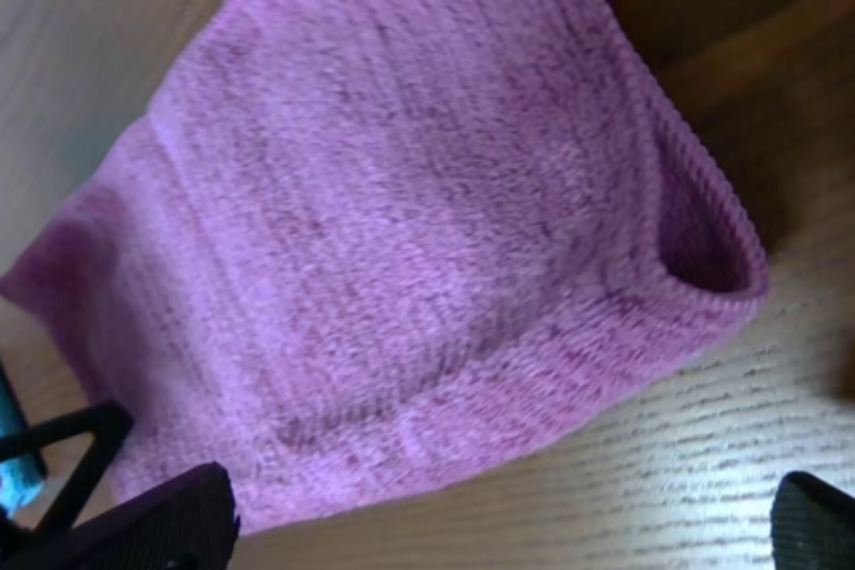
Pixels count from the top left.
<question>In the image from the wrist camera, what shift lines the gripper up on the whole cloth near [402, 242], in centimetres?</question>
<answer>2.6 centimetres left, 2.4 centimetres up</answer>
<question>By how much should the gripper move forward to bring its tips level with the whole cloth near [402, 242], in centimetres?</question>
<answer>7.2 centimetres</answer>
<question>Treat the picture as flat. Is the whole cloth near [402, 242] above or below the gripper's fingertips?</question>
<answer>above</answer>
